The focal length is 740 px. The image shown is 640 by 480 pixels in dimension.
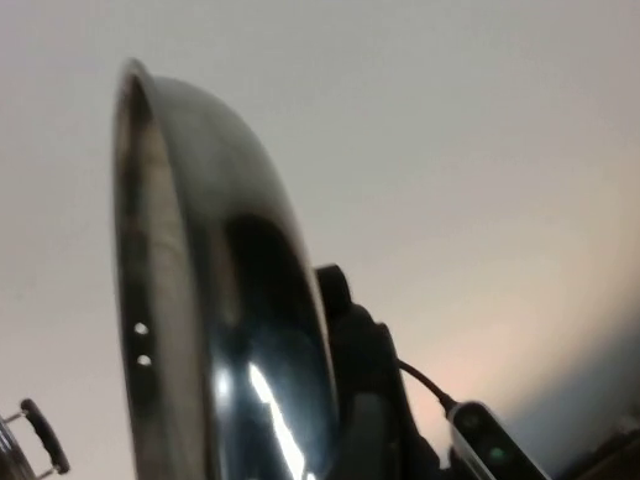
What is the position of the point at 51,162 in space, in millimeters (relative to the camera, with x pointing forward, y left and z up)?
(665, 239, 69)

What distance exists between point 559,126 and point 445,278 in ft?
0.910

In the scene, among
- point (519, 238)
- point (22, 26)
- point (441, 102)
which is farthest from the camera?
point (519, 238)

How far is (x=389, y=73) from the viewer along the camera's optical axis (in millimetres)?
768

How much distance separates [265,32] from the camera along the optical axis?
0.643m

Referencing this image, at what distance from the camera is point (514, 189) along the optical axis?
1060mm

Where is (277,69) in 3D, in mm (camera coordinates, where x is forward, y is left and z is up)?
(679, 39, 155)

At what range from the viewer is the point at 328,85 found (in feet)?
2.372

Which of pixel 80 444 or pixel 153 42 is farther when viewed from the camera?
pixel 80 444

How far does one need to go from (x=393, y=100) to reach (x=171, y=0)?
0.297m

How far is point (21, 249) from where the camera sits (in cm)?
72.4

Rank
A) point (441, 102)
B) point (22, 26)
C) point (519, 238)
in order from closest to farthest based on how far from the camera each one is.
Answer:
point (22, 26) < point (441, 102) < point (519, 238)

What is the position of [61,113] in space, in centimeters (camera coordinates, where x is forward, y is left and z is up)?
(63.0, 21.7, 10.6)

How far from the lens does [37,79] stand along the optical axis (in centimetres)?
59.6

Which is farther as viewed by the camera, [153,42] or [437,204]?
[437,204]

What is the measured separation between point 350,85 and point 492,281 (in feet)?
1.896

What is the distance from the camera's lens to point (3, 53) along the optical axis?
564 mm

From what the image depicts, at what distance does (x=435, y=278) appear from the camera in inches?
43.84

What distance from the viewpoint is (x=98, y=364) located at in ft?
2.925

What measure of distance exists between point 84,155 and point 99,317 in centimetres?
23.4

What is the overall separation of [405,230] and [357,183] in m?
0.149

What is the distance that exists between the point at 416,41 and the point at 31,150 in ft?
1.260

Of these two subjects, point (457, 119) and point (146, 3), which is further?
point (457, 119)
